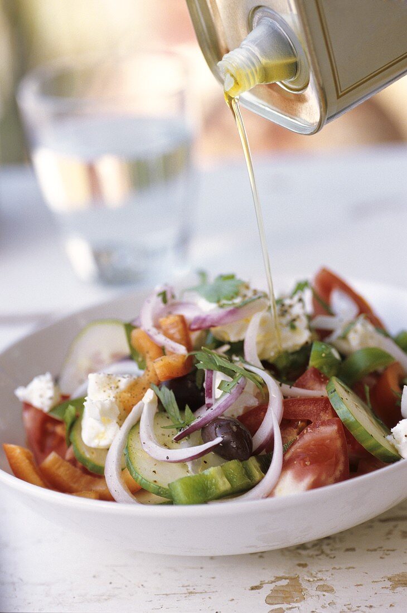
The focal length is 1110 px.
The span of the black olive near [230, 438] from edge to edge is sixteen millimetres.
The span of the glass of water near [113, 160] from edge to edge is eighty-one millimetres.
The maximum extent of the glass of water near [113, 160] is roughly one hundred sixteen millimetres.
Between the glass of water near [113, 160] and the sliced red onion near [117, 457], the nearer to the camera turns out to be the sliced red onion.
